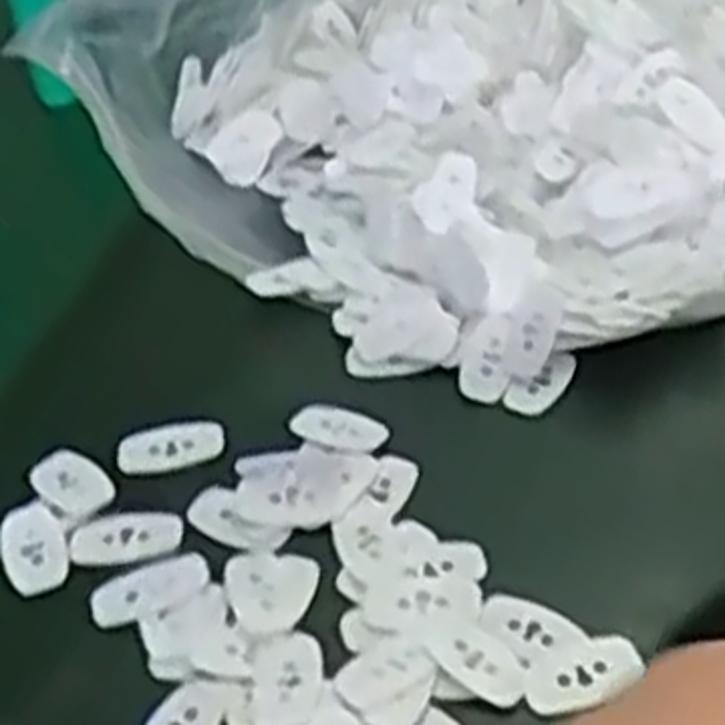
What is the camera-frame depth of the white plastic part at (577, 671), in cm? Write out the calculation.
Opposite edges: (525, 699), (641, 657)
Actual size across the view ~ 3.1 cm
Apparent size = sqrt((641 - 525)**2 + (699 - 657)**2) = 123 px
Focal length ~ 1410 px
Distance = focal length * actual size / apparent size = 1410 * 3.1 / 123 = 35.5 cm
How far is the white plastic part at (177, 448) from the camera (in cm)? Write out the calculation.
Opposite edges: (115, 460), (225, 436)
Actual size across the view ~ 3.4 cm
Apparent size = sqrt((225 - 115)**2 + (460 - 436)**2) = 113 px
Distance = focal length * actual size / apparent size = 1410 * 3.4 / 113 = 42.4 cm
